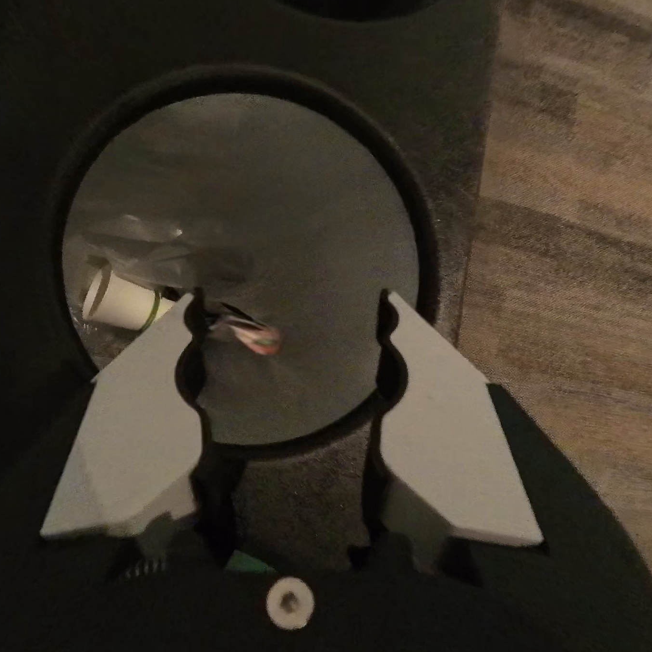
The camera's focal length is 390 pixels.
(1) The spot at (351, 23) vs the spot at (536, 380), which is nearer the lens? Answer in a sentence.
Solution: The spot at (351, 23) is the nearer one.
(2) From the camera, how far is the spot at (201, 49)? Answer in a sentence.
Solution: It's roughly 21.6 cm from the lens.
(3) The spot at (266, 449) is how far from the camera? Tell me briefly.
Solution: Somewhere near 20.9 cm.
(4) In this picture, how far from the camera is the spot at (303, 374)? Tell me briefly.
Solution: 22.1 cm, roughly.
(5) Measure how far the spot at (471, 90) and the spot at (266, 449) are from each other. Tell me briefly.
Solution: Straight line: 25.6 cm.
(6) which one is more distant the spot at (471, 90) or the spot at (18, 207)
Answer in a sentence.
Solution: The spot at (471, 90), it's more distant.
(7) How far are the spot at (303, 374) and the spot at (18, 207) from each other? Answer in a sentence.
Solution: The distance is about 17.2 cm.
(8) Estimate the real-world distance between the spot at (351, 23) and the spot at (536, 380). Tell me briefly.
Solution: Straight line: 112.6 cm.
